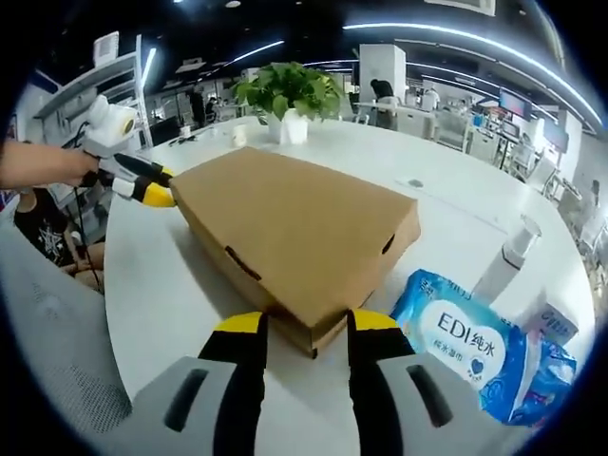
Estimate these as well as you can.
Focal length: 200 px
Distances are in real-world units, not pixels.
The spot at x=236, y=71 and the spot at x=169, y=90 are 2303 mm apart.
Measured from the camera, the spot at x=326, y=307 is 92 mm away.
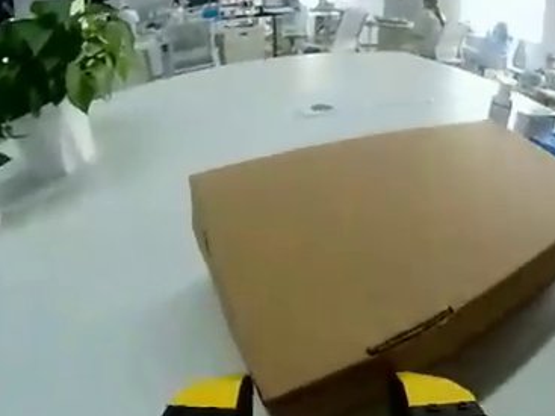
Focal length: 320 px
The spot at x=144, y=247 and the spot at x=89, y=195 are 171 mm apart.
Measured from the camera, the spot at x=209, y=32 is 2707 mm away.
